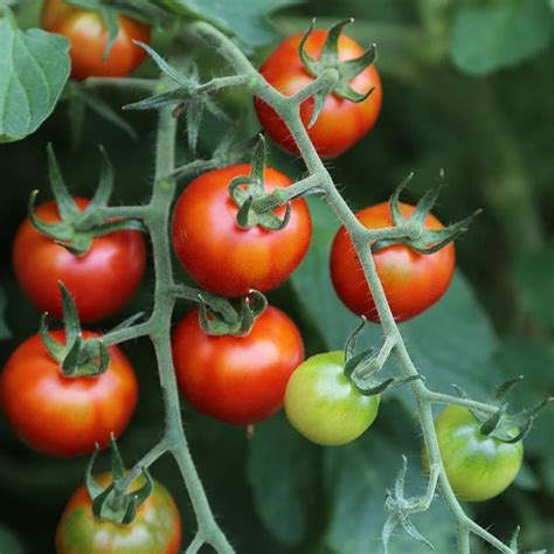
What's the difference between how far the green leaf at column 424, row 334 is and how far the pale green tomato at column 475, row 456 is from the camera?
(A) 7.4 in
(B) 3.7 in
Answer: B
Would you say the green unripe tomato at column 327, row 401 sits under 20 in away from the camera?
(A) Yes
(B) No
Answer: A
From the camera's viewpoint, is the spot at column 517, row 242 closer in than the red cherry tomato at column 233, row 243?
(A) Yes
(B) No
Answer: B
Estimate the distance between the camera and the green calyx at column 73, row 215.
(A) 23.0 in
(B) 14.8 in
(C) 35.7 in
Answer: B
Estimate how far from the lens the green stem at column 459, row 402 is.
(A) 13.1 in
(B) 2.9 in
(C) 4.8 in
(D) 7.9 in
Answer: A
